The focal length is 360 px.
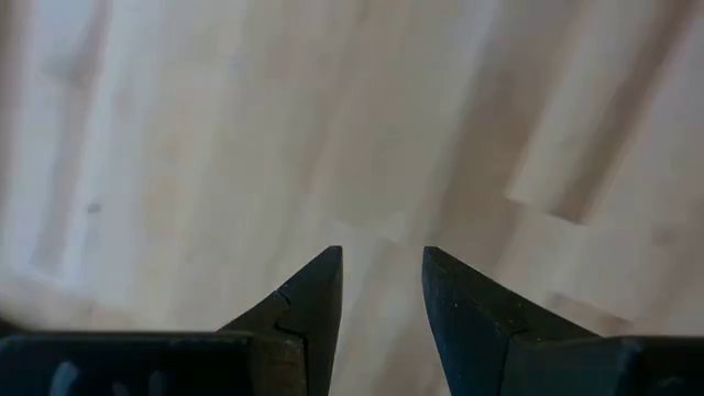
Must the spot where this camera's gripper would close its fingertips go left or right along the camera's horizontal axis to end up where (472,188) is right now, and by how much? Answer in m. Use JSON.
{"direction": "right", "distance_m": 0.057}

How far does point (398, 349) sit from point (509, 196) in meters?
0.116

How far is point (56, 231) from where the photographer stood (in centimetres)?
25.8

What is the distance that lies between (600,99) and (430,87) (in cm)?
8.7

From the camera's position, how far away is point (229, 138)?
0.731ft

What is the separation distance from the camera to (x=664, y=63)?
17.5 cm

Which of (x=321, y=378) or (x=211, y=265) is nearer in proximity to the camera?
(x=321, y=378)

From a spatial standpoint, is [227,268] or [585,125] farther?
[227,268]

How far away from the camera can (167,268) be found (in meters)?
0.246

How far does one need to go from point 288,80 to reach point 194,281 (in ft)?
0.487

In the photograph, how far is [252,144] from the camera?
0.221 m

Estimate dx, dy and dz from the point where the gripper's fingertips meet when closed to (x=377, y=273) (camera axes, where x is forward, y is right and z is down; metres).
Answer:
(0.109, 0.004, 0.025)

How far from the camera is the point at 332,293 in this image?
0.083 m

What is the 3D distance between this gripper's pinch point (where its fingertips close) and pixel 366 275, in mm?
114

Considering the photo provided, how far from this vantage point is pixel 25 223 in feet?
0.861

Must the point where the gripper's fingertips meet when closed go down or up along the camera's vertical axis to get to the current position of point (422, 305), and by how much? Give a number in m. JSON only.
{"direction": "down", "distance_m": 0.044}

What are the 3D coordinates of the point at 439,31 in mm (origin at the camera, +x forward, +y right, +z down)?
(192, 46, -92)

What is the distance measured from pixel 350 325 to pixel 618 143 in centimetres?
18.3

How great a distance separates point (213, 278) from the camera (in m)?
0.240

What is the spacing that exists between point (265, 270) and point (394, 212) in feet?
0.303

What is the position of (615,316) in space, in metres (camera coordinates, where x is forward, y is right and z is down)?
(0.198, 0.147, 0.065)

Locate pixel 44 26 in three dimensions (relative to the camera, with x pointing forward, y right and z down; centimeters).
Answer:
(23.4, -20.5, -11.6)

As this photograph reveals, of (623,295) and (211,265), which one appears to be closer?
(623,295)

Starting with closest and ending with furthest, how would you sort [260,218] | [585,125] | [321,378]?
1. [321,378]
2. [585,125]
3. [260,218]

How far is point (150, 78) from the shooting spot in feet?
0.742

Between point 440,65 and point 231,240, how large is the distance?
16.7 centimetres

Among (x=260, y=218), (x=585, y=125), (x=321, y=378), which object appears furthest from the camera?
(x=260, y=218)
